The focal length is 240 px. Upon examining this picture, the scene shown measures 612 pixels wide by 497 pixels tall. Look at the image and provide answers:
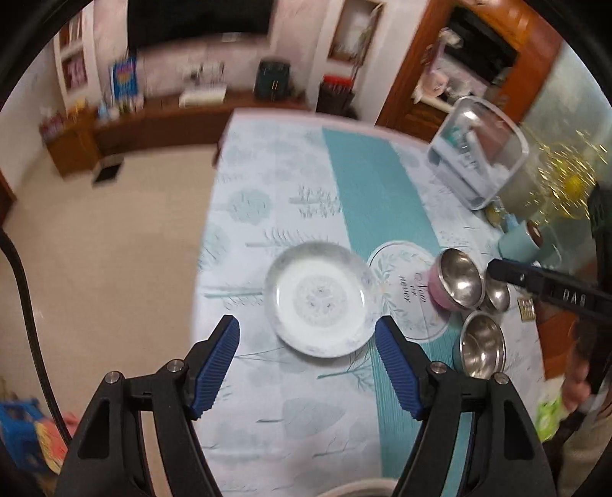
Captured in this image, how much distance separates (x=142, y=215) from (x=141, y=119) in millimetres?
753

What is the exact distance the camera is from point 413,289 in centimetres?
39.6

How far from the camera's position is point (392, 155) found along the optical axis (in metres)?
0.612

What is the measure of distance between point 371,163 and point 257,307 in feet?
1.513

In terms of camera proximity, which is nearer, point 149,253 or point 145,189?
point 149,253

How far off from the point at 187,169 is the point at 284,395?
1.600 metres

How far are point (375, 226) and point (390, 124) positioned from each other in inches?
52.04

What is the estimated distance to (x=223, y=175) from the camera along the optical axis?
0.440 meters

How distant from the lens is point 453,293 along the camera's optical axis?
38.2 cm

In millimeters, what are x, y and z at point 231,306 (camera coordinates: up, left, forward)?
(-67, 105, 321)

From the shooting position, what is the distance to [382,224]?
17.97 inches

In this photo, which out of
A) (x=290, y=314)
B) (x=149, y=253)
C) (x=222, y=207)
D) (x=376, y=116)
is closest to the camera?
(x=290, y=314)

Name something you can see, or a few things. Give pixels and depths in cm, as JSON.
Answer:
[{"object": "larger steel bowl", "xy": [482, 350], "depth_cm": 35.0}, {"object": "pink steel-lined bowl", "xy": [457, 279], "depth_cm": 38.4}, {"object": "white floral plate", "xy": [320, 299], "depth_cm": 35.2}]

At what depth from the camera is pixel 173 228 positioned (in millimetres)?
1176

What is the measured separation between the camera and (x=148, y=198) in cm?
123.5

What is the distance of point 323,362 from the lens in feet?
1.009

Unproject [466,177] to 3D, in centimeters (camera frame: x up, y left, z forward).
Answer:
(23.1, -45.5, 52.0)

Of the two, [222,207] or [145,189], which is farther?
[145,189]
